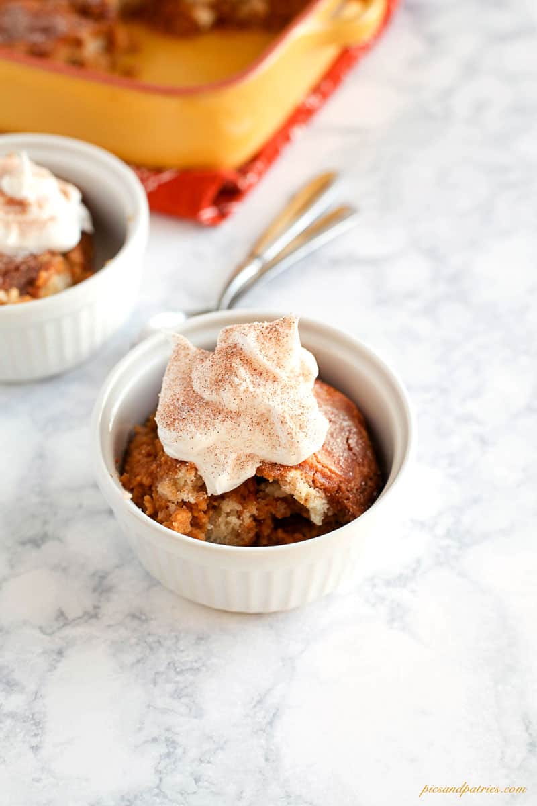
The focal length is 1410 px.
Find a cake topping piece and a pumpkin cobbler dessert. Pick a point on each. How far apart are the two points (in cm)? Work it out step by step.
Cake topping piece: at (241, 403), depth ≈ 39.6 cm
Pumpkin cobbler dessert: at (251, 444), depth ≈ 39.6 cm
Difference in the image plane ≈ 1.2 cm
Depth difference = 39.6 - 39.6 = 0.0 cm
Distance = sqrt(difference in the image plane^2 + depth difference^2) = sqrt(1.2^2 + 0.0^2) = 1.2 cm
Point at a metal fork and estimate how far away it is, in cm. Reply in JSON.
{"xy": [278, 245], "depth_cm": 52.3}
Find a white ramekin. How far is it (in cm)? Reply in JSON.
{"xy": [253, 564], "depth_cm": 37.9}
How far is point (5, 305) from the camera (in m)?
0.453
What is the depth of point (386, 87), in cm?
63.3
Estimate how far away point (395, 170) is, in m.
0.586
